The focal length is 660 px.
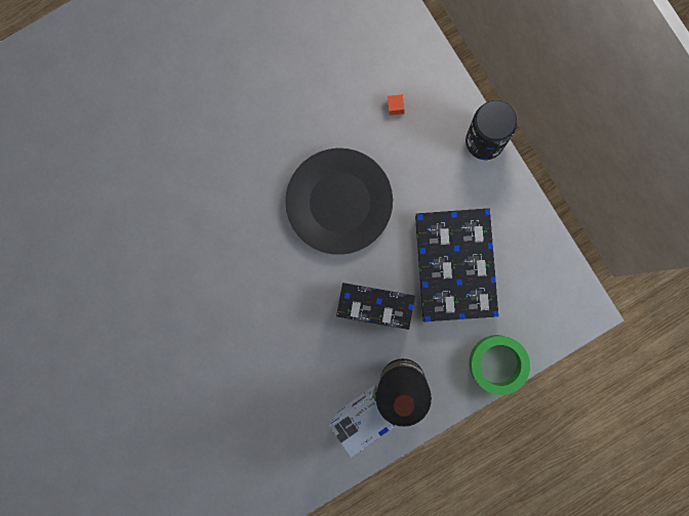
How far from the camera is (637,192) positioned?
146.4 centimetres

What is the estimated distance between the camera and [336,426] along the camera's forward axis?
43.99 inches

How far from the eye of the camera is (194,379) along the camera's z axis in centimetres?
130.2

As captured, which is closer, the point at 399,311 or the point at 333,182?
the point at 399,311

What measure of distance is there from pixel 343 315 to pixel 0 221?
71.8 centimetres

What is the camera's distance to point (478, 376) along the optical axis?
1.210 m

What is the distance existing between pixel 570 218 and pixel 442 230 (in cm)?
87.5

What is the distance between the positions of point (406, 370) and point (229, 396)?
41.4 cm

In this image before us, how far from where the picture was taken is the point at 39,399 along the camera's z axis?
4.344 ft

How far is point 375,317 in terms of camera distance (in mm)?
1207

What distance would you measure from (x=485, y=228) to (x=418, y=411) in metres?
0.406

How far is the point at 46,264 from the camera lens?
134.3 cm

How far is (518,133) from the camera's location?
6.541 feet

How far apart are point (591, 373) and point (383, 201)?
1.028 m

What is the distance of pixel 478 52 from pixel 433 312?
1.054 metres

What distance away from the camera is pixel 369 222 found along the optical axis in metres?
1.287

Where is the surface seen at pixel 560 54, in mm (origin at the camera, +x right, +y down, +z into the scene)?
(483, -455, 1445)

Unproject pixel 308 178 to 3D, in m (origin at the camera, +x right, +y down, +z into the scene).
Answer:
(-0.071, -0.156, 1.301)

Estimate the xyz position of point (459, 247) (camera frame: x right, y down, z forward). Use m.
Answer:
(0.220, -0.021, 1.242)
